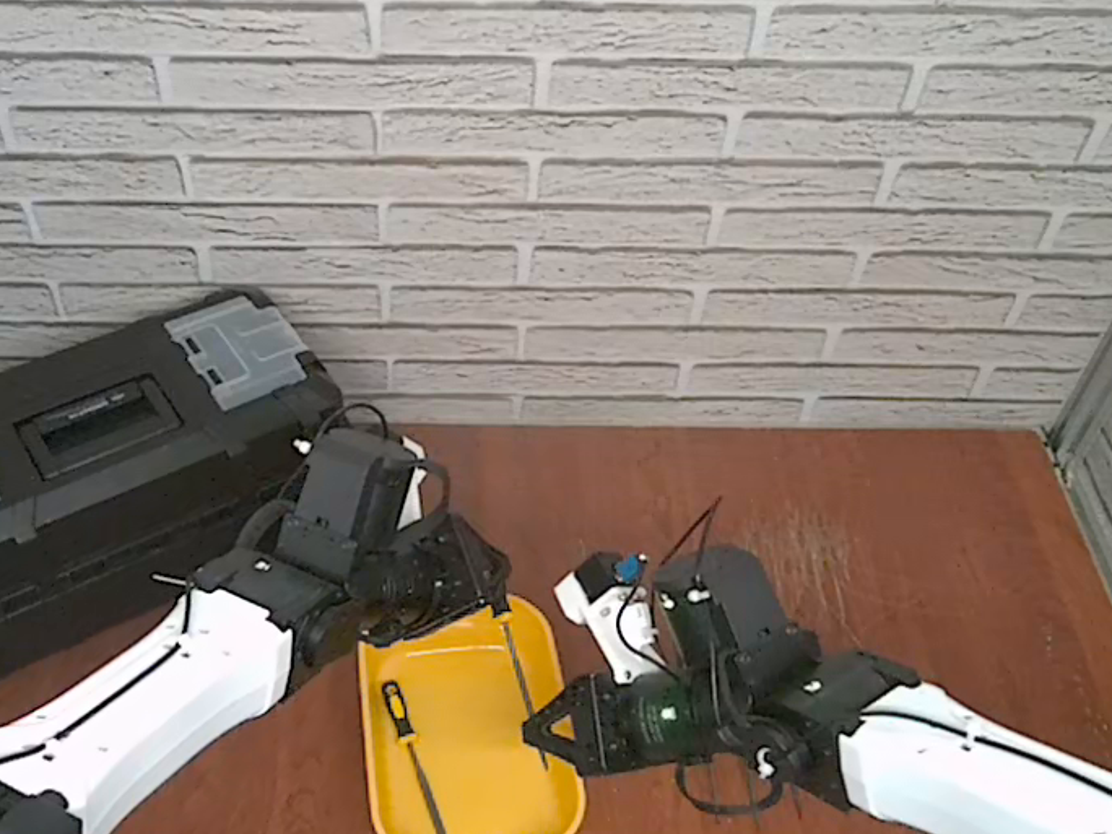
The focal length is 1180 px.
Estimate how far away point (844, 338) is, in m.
1.186
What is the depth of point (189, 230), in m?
1.092
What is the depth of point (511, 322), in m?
1.173
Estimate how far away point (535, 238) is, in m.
1.095
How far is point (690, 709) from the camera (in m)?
0.736
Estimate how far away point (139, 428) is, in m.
0.998
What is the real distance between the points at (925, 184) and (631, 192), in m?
0.262
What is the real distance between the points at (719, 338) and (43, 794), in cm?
88.5
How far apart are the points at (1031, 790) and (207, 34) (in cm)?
80.6
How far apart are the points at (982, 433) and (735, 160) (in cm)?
43.5
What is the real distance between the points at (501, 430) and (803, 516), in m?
0.319
